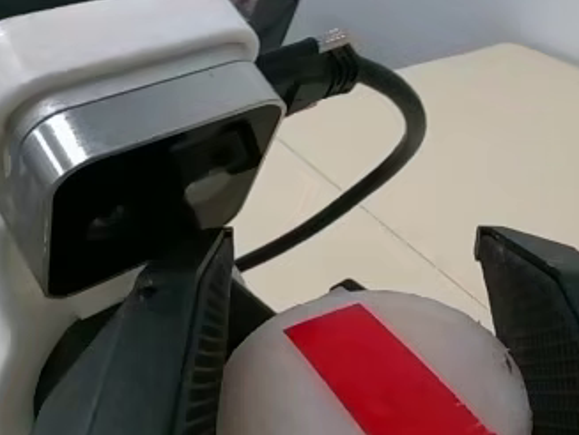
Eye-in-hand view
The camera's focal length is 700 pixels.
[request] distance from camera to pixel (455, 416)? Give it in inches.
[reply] 3.1 inches
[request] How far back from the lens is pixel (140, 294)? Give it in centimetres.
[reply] 8.1 centimetres
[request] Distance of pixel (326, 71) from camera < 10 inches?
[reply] yes
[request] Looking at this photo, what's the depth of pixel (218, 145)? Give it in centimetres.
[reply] 12.0 centimetres
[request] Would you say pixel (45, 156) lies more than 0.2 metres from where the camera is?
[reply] no
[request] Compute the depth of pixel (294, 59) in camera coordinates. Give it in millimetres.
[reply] 144 millimetres
